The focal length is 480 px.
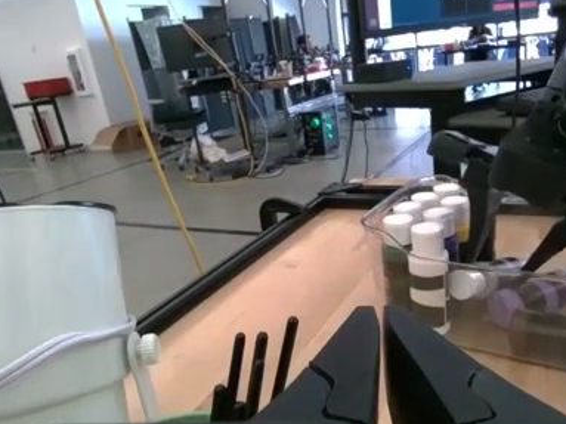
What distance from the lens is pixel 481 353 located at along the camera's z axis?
0.374 m

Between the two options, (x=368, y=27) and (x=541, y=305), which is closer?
(x=541, y=305)

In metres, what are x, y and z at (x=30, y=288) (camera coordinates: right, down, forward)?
(-0.115, 0.036, 0.229)

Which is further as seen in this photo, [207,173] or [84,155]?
[84,155]

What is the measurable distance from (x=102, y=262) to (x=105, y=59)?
6.333m

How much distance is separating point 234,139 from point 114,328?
5084mm

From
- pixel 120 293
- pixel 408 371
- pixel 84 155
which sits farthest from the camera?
pixel 84 155

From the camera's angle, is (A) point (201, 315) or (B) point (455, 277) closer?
(B) point (455, 277)

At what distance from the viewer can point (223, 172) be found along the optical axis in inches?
193.26

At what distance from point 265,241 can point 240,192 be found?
3.552m

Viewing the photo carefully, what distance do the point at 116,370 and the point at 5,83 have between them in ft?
22.524

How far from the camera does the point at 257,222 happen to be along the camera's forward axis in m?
3.406

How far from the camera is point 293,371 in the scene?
0.405 metres

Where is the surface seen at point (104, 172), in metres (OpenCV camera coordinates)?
(-1.955, -0.432, 5.525)

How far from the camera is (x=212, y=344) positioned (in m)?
0.468

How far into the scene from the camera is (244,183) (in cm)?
447.6

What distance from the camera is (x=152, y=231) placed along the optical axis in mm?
3565

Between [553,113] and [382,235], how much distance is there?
0.159m

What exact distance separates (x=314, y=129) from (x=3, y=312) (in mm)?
4902

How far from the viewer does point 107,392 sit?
250mm

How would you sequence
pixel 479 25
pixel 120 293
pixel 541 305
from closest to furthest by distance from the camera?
1. pixel 120 293
2. pixel 541 305
3. pixel 479 25

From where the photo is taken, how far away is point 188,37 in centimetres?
463.7

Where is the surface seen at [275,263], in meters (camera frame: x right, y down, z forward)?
(-0.008, 0.069, 0.634)
